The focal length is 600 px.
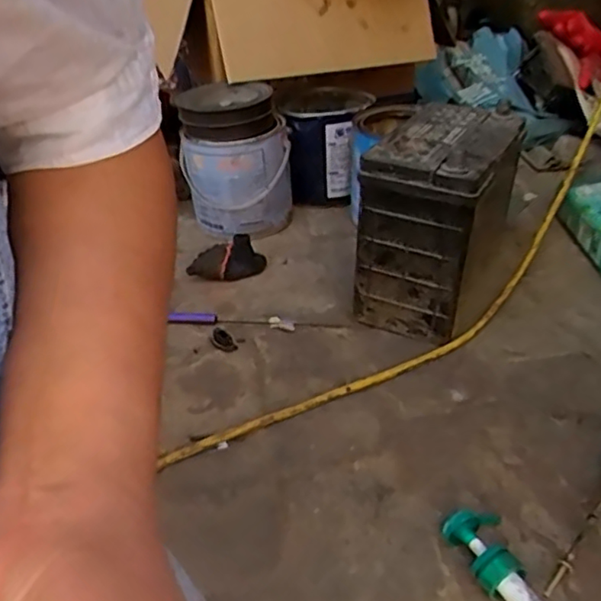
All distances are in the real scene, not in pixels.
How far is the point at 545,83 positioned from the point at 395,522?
38.36 inches

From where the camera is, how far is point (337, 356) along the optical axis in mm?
681

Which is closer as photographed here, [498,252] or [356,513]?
[356,513]

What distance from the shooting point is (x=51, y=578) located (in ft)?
0.486

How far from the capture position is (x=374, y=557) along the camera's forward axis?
465mm

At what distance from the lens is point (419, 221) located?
615 mm

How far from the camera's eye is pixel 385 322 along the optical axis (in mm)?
708

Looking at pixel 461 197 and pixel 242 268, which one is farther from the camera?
pixel 242 268

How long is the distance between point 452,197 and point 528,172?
1.882 ft

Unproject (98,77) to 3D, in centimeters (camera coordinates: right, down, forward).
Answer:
(-8.7, -9.6, 25.8)

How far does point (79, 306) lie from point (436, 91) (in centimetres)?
126.7

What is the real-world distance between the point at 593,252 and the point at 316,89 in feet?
1.785

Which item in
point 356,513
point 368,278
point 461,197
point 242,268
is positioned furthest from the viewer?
point 242,268

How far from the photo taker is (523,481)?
20.34 inches

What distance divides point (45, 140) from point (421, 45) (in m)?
0.885

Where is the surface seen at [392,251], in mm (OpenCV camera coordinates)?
(100, -54, 651)

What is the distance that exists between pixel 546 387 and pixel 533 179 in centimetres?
54.1

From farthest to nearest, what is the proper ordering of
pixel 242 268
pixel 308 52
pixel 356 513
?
1. pixel 308 52
2. pixel 242 268
3. pixel 356 513

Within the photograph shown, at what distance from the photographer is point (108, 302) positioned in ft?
0.746

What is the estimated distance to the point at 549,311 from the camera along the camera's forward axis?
71.4cm

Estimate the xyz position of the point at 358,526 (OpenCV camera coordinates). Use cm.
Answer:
(4.8, 18.4, 48.8)

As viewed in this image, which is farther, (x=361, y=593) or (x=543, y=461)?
(x=543, y=461)

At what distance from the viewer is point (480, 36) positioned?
1400mm
